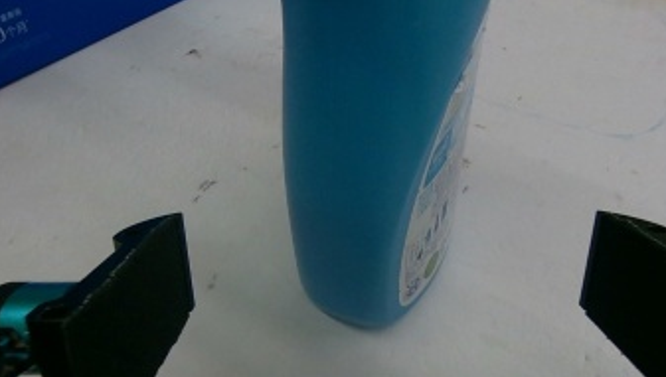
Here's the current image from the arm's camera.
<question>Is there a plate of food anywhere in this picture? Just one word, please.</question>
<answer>No</answer>
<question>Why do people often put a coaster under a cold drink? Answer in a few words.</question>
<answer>To protect the table from moisture</answer>
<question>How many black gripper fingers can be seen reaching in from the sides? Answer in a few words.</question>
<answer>Two gripper fingers</answer>
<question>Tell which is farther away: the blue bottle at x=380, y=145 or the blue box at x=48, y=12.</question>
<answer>The blue box</answer>
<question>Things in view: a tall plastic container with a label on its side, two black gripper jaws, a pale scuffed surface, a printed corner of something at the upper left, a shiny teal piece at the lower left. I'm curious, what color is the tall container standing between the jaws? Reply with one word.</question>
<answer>Blue</answer>
